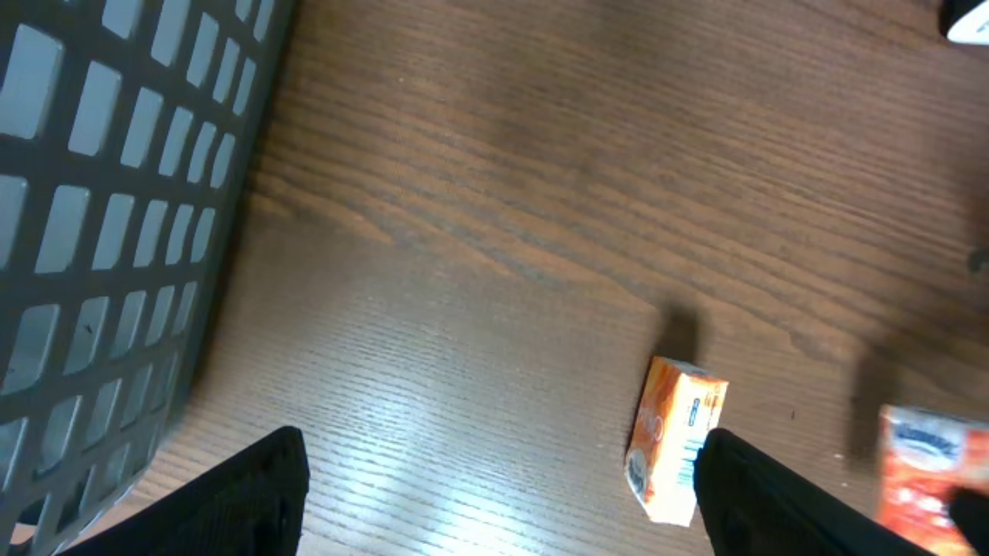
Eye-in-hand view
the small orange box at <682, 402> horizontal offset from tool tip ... right by 0.09m
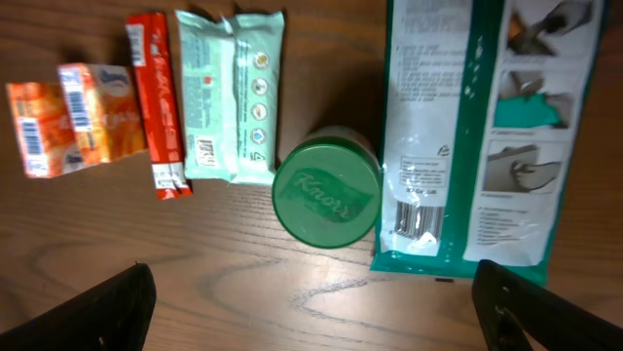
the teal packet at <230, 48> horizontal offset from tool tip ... left by 0.06m
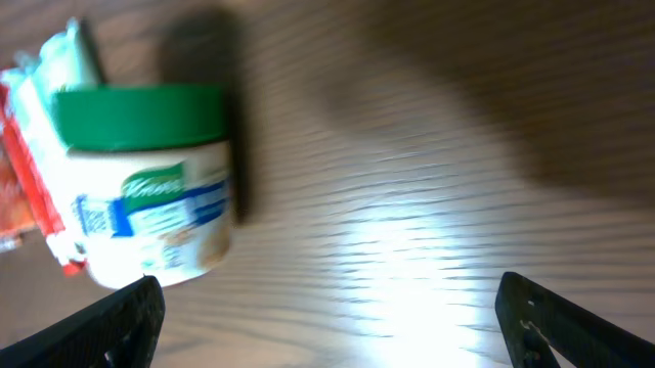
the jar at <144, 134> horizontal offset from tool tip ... left by 0.07m
